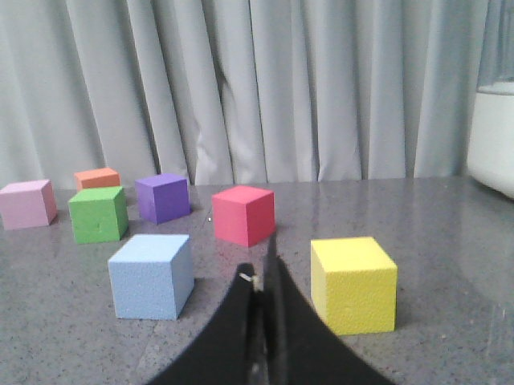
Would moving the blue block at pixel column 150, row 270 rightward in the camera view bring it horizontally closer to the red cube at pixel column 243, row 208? yes
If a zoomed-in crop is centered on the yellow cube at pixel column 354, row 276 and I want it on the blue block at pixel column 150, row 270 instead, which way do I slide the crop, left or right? left
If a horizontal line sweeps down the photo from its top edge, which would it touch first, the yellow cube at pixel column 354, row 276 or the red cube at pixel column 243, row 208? the red cube
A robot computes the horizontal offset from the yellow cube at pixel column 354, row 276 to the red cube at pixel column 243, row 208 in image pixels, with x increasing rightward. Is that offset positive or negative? negative
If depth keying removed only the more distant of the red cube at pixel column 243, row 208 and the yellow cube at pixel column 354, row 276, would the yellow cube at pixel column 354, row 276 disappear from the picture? no
